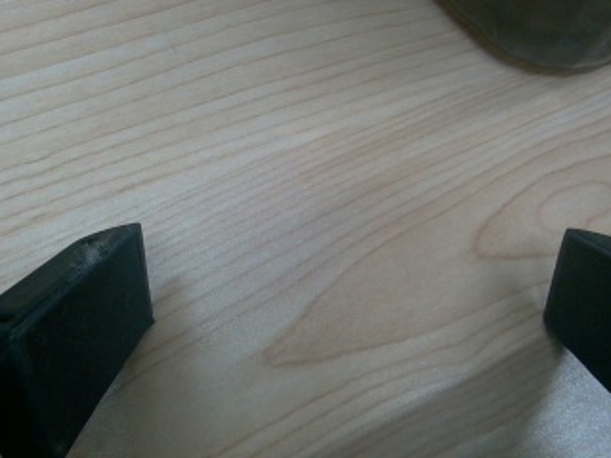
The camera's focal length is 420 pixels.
Okay, the spot at pixel x=237, y=84 versus the spot at pixel x=331, y=336: which one's closer to the camera?
The spot at pixel x=331, y=336

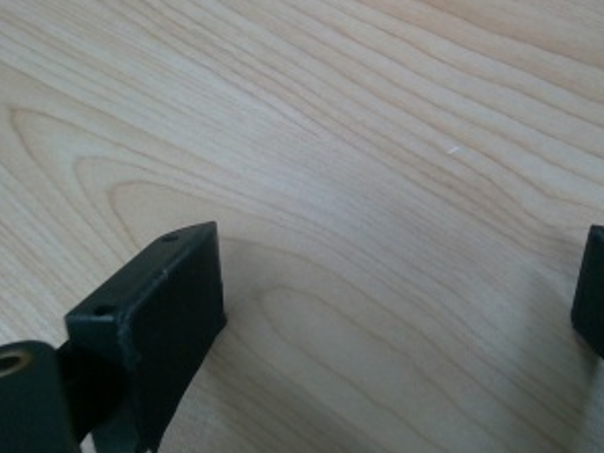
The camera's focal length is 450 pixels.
Okay, the spot at pixel x=396, y=449 versus the spot at pixel x=562, y=117: which one's closer to the camera?
The spot at pixel x=396, y=449

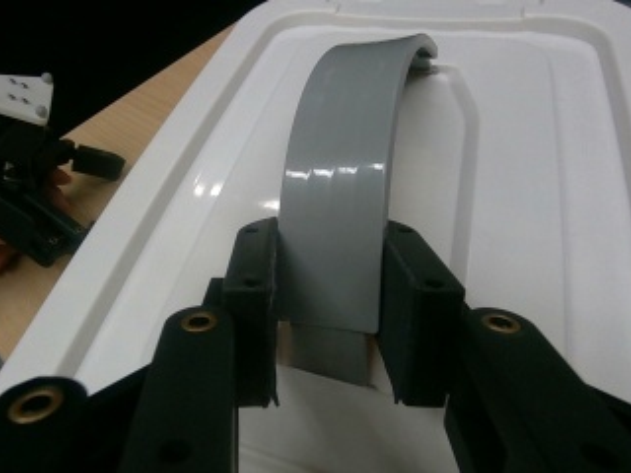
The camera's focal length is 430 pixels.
Okay, the spot at pixel x=0, y=207 versus the spot at pixel x=93, y=215: which one's closer to the camera?
The spot at pixel x=0, y=207

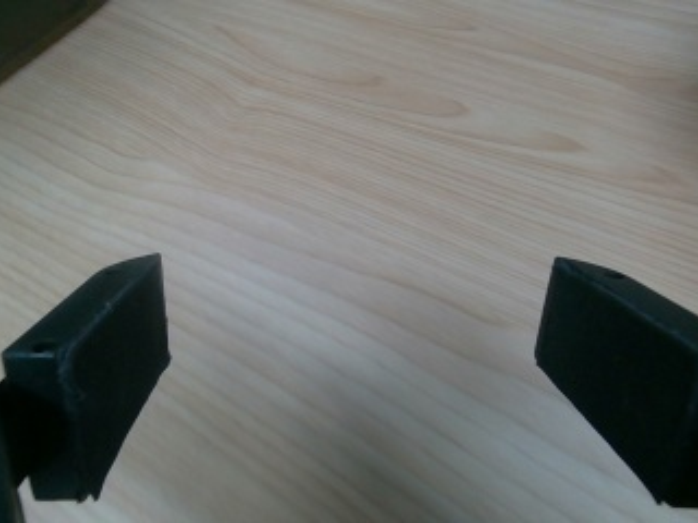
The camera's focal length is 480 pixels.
Okay, the spot at pixel x=101, y=415 versus the spot at pixel x=319, y=234: which one's closer to the camera?
The spot at pixel x=101, y=415

